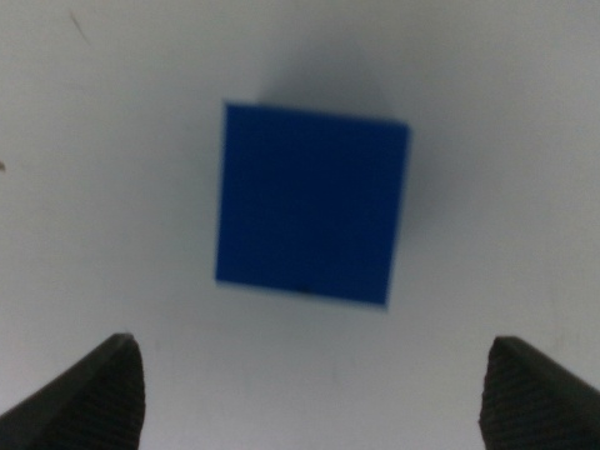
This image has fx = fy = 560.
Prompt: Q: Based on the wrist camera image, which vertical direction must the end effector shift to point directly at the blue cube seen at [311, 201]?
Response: Up.

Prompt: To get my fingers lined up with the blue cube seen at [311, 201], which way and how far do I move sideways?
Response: Right by 2 mm.

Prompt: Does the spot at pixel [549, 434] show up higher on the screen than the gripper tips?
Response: No.

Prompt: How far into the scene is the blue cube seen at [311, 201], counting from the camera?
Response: Roughly 155 mm.

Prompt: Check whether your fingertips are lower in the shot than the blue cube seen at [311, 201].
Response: Yes.

